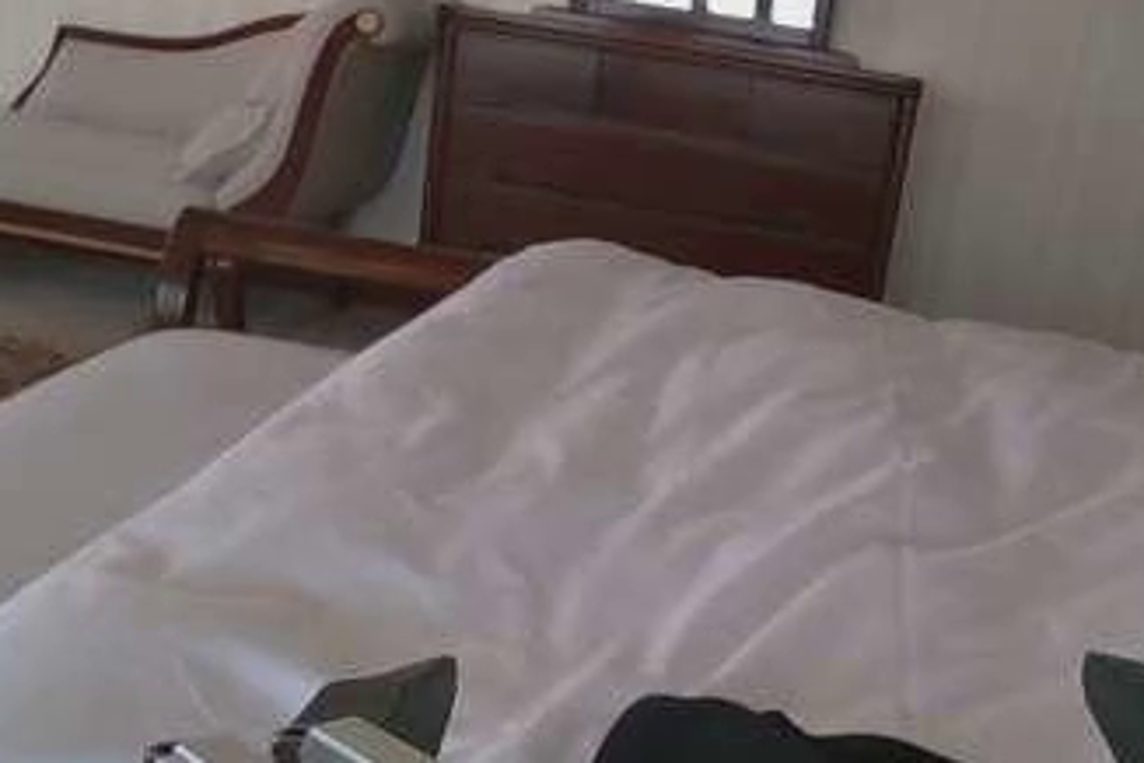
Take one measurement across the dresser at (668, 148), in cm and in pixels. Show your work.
Physical size ≈ 111.6 cm
Edges: (430, 122), (900, 175)
Apparent size = sqrt((900 - 430)^2 + (175 - 122)^2) = 473 px
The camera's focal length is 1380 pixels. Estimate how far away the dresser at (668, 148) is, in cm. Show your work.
Depth = focal length * physical size / apparent size = 1380 * 111.6 / 473 = 325.6 cm
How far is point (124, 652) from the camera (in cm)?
61.9
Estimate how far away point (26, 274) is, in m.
3.54
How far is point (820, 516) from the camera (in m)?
0.98
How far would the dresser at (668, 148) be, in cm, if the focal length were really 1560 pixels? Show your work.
Depth = focal length * physical size / apparent size = 1560 * 111.6 / 473 = 368.1 cm
